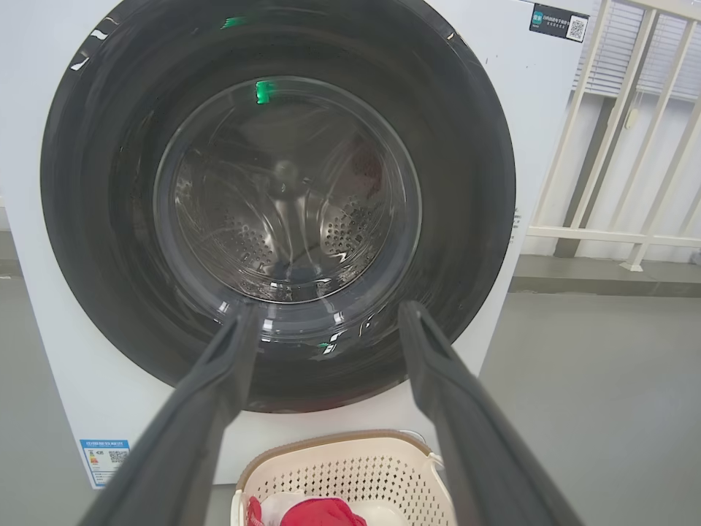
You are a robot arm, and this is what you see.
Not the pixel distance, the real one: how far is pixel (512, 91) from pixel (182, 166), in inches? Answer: 14.2
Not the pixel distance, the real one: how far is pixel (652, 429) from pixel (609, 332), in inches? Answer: 20.8
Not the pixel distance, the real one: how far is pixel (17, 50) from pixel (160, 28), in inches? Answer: 4.9
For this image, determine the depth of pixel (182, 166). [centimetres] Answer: 39.2
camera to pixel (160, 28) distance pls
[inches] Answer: 11.8
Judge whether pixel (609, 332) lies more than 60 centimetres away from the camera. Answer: Yep.
